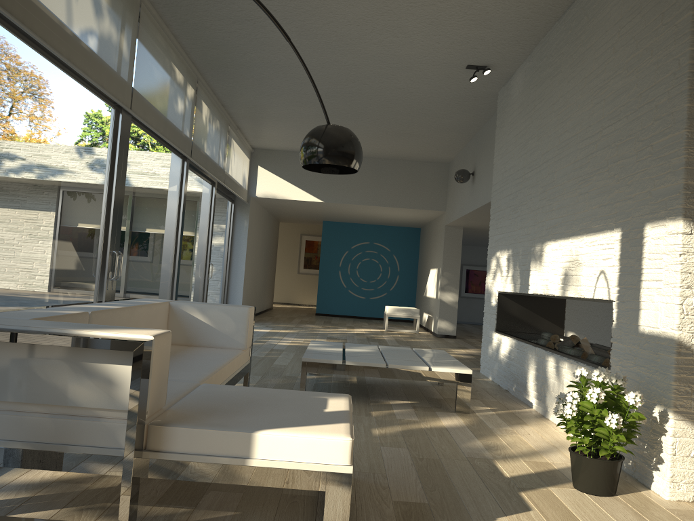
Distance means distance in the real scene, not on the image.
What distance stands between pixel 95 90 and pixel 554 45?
3.51 meters

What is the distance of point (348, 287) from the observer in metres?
13.9

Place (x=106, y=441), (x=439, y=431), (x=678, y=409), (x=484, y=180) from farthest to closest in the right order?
(x=484, y=180)
(x=439, y=431)
(x=678, y=409)
(x=106, y=441)

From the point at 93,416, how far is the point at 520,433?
8.94ft

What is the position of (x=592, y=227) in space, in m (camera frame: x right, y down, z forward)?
(1.55, -0.16, 3.80)

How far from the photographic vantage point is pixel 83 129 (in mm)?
4116

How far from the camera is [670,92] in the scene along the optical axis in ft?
9.69

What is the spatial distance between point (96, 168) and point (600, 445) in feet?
12.2

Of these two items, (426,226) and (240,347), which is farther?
(426,226)

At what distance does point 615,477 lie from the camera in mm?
2705

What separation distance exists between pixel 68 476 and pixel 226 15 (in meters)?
3.98

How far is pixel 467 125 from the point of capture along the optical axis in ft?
26.4

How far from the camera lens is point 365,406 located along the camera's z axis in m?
4.28

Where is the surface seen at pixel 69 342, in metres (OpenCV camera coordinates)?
(-0.87, 0.28, 1.89)

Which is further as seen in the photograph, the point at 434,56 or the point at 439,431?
the point at 434,56

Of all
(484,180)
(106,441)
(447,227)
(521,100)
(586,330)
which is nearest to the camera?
(106,441)

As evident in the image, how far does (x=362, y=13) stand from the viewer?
490cm

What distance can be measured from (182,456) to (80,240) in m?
2.72

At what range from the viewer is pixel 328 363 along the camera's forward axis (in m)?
4.29

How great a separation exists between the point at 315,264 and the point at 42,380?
621 inches

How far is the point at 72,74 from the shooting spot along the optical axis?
3.89m

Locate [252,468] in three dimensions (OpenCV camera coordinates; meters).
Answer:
(-0.31, 0.70, 1.96)

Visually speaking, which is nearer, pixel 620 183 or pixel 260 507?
pixel 260 507
